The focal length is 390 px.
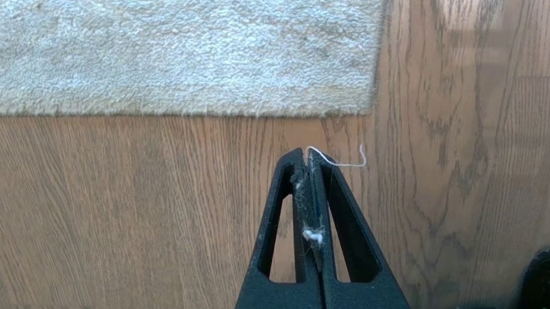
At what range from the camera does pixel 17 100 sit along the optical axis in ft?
1.429

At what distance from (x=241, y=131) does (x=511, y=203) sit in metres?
0.335

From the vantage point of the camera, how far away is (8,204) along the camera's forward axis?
49.4cm

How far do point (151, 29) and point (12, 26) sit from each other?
5.79 inches

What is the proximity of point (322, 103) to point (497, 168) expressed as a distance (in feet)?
0.733

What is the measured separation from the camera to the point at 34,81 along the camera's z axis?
0.426 metres

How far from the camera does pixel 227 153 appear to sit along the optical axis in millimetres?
457

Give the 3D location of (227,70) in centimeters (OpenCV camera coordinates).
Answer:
(-4.8, -8.6, 40.8)

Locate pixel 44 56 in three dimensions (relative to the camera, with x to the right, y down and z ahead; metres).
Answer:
(-0.244, -0.104, 0.417)

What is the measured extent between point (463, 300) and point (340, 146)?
11.27 inches

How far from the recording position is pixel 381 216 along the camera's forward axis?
480mm

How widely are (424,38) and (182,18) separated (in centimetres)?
24.5

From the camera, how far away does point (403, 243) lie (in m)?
0.492

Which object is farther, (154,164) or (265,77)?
(154,164)

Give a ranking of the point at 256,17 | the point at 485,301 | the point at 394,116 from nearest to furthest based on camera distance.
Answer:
the point at 256,17 < the point at 394,116 < the point at 485,301

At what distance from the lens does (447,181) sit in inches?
18.12

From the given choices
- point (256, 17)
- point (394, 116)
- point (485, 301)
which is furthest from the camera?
point (485, 301)

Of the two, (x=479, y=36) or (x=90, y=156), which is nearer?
(x=479, y=36)

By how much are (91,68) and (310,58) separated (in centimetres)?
23.0

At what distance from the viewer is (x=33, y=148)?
46.5 centimetres

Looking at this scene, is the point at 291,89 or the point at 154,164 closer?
the point at 291,89

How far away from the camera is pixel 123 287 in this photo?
1.745ft

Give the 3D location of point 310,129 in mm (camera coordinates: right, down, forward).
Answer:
(40, -28, 445)
